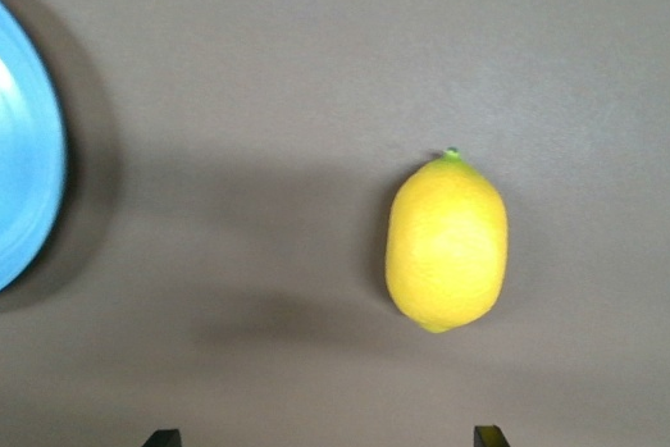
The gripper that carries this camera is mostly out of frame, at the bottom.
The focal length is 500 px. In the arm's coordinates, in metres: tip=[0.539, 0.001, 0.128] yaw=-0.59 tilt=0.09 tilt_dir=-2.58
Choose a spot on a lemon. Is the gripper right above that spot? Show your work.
Lemon: at (445, 264)
Where the gripper would land: (348, 310)
Gap right in the image ≈ 0.048 m
Gap up in the image ≈ 0.040 m
Image right, in the arm's axes = (cos(yaw), sin(yaw)) = (cos(-0.59), sin(-0.59)) = (0.831, -0.556)
Image up, in the arm's axes = (-sin(yaw), cos(yaw)) = (0.556, 0.831)
Move = gap right · image right + gap up · image up = 0.048 · (0.831, -0.556) + 0.040 · (0.556, 0.831) = (0.062, 0.007) m
Goal = tip + move = (0.539, 0.001) + (0.062, 0.007) = (0.601, 0.008) m
Distance to move = √(0.062² + 0.007²) = 0.062 m
Lined up (within 0.02 m)? 0.062 ≥ 0.02, so no
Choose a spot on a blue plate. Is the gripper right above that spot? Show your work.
Blue plate: at (7, 136)
Where the gripper would land: (348, 310)
Gap right in the image ≈ -0.187 m
Gap up in the image ≈ 0.103 m
Image right, in the arm's axes = (cos(yaw), sin(yaw)) = (cos(-0.59), sin(-0.59)) = (0.831, -0.556)
Image up, in the arm's axes = (-sin(yaw), cos(yaw)) = (0.556, 0.831)
Move = gap right · image right + gap up · image up = -0.187 · (0.831, -0.556) + 0.103 · (0.556, 0.831) = (-0.098, 0.190) m
Goal = tip + move = (0.539, 0.001) + (-0.098, 0.190) = (0.441, 0.191) m
Distance to move = √((-0.098)² + 0.190²) = 0.214 m
Lined up (within 0.02 m)? 0.214 ≥ 0.02, so no
